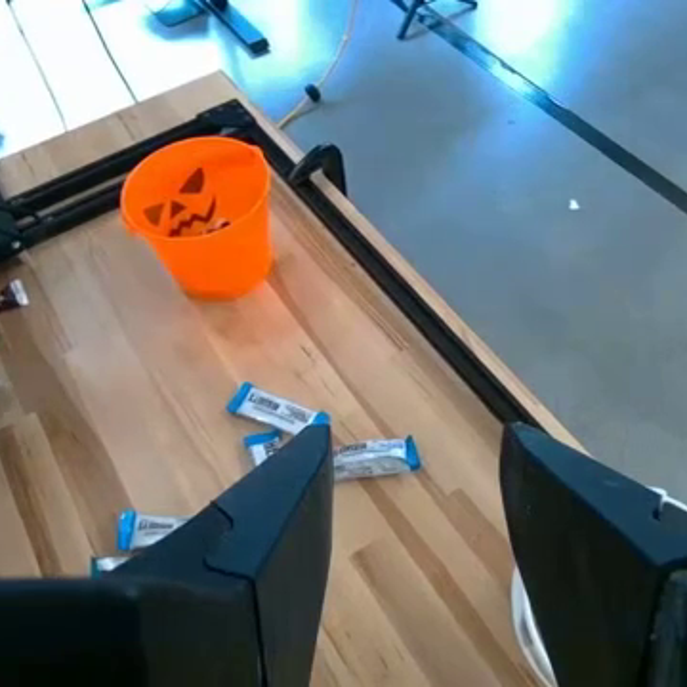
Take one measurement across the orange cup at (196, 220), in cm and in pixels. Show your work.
Physical span: about 16.8 cm
Opposite edges: (194, 138), (198, 296)
Span in pixels = sqrt((198 - 194)^2 + (296 - 138)^2) = 158 px
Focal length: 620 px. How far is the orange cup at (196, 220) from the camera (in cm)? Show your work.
Distance = focal length * physical span / span in pixels = 620 * 16.8 / 158 = 65.9 cm
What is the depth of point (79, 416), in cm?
60.0
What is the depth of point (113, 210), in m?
0.758
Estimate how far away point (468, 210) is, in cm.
193.9
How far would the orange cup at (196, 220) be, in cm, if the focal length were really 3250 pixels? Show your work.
Distance = focal length * physical span / span in pixels = 3250 * 16.8 / 158 = 345.6 cm
